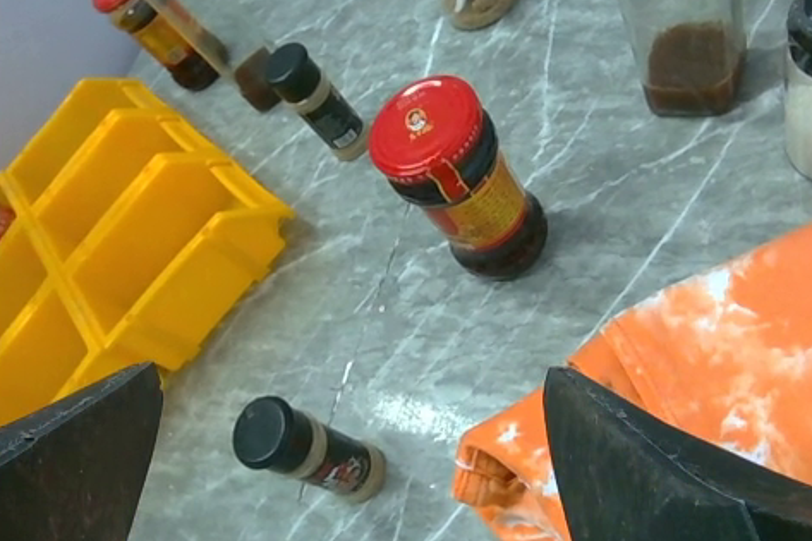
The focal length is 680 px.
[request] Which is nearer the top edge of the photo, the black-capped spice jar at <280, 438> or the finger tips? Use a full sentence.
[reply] The finger tips are nearer the top of the photo than the black-capped spice jar at <280, 438>.
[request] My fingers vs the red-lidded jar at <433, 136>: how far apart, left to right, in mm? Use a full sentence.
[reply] The lateral shift required before the jaws line up with the red-lidded jar at <433, 136> is 36 mm right.
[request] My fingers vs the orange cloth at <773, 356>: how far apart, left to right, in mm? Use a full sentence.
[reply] The lateral shift required before the jaws line up with the orange cloth at <773, 356> is 195 mm right.
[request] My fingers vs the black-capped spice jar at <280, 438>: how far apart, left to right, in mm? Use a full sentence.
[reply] The lateral shift required before the jaws line up with the black-capped spice jar at <280, 438> is 44 mm left.
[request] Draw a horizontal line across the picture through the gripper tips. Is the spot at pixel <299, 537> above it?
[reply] No.
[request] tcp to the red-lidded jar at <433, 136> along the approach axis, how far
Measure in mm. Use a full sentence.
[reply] The axial distance from the jaws to the red-lidded jar at <433, 136> is 210 mm.
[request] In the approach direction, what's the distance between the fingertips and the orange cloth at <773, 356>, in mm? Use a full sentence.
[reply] Moving straight along its axis, the tool tip reaches the level of the orange cloth at <773, 356> after 102 mm.
